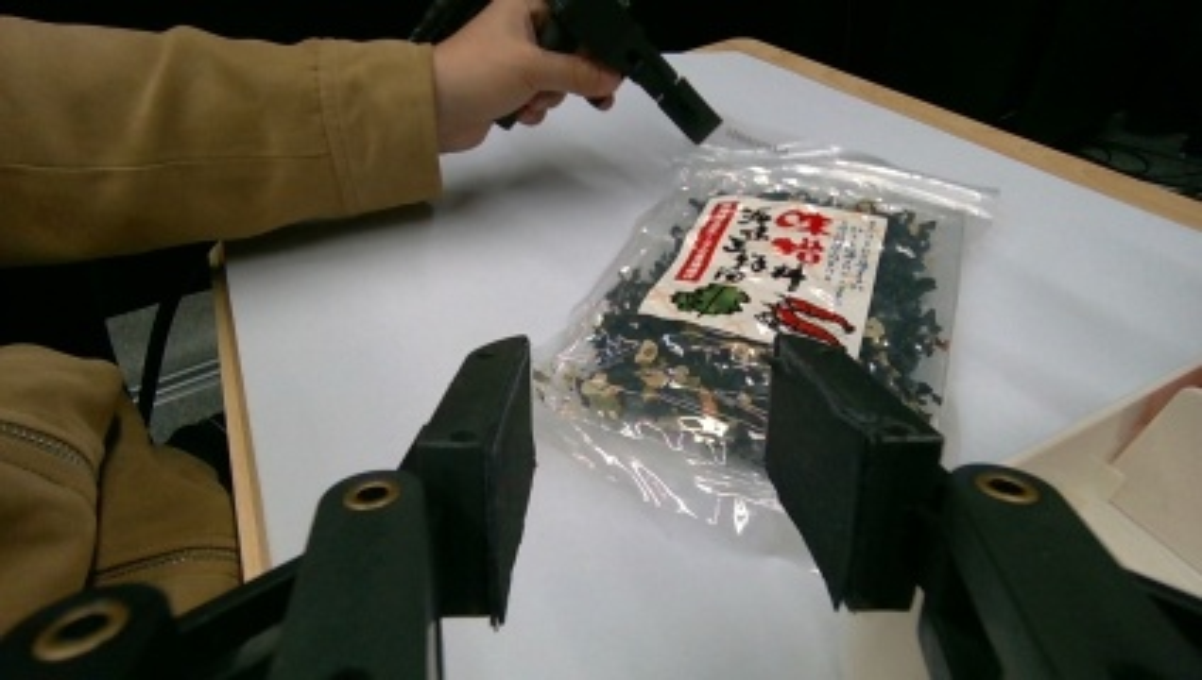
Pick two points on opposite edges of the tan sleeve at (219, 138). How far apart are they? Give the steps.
True size ≈ 11.2 cm
Edges: (219, 38), (219, 236)
Size in pixels = 236 - 38 = 198 px
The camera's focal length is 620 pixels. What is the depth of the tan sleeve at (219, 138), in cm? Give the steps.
Distance from the camera = focal length · true size / size in pixels = 620 · 11.2 / 198 = 35.1 cm
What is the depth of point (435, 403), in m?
0.299
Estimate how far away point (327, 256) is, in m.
0.402
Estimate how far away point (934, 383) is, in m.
0.261
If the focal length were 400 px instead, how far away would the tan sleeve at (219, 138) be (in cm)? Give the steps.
Distance from the camera = focal length · true size / size in pixels = 400 · 11.2 / 198 = 22.6 cm
